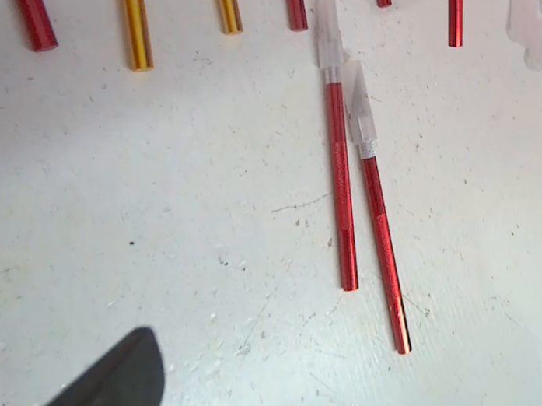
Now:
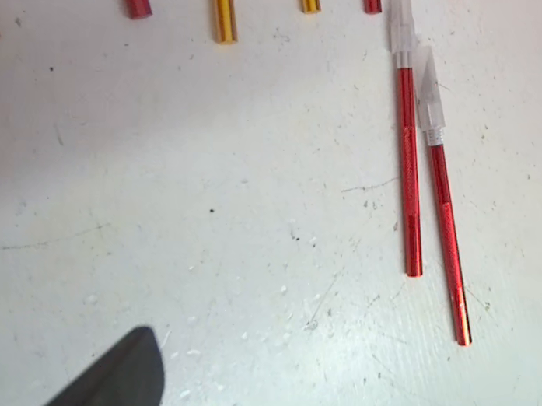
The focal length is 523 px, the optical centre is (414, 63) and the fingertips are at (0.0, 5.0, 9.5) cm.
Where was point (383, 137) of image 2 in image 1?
[313, 154]
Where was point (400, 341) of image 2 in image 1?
[339, 356]
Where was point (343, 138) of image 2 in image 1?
[271, 158]
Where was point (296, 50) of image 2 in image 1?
[218, 72]
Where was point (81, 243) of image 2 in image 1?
out of view
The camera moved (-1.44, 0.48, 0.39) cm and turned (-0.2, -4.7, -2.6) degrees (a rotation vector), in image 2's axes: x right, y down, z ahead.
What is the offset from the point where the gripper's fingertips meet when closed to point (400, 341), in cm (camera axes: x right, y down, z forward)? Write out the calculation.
Match in image 1: (339, 356)
Lens distortion: small
With the camera's turn undone = (339, 356) rotated by (0.2, 4.7, 2.6) degrees = (369, 348)
Parallax in x = 369 - 400 = -31 px
Pixels from centre = 369 - 414 = -45 px
Depth = (focal length * move right - pixels from centre * move ahead) / parallax = (523 * (-1.44) - (-45) * 0.39) / (-31) = (-753.12 - (-17.55)) / (-31) = -735.57 / (-31) = 23.7 cm
Right of the camera ≈ -0.6 cm
Down from the camera ≈ 11.8 cm
From the fingertips = (right, down, depth) - fingertips = (-0.6, 11.8, 23.7) - (0.0, 5.0, 9.5) = (-0.6, 6.8, 14.2) cm
Between the fingers? no
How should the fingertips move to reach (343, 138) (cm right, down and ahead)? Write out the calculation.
Match in image 1: (271, 158)
Lens distortion: small
With the camera's turn undone = (271, 158) rotated by (0.2, 4.7, 2.6) degrees = (312, 149)
Parallax in x = 312 - 343 = -31 px
Pixels from centre = 312 - 414 = -102 px
Depth = (focal length * move right - pixels from centre * move ahead) / parallax = (523 * (-1.44) - (-102) * 0.39) / (-31) = (-753.12 - (-39.78)) / (-31) = -713.34 / (-31) = 23.0 cm
Right of the camera ≈ -3.1 cm
Down from the camera ≈ 3.1 cm
From the fingertips = (right, down, depth) - fingertips = (-3.1, 3.1, 23.0) - (0.0, 5.0, 9.5) = (-3.1, -1.9, 13.5) cm
Between the fingers? no
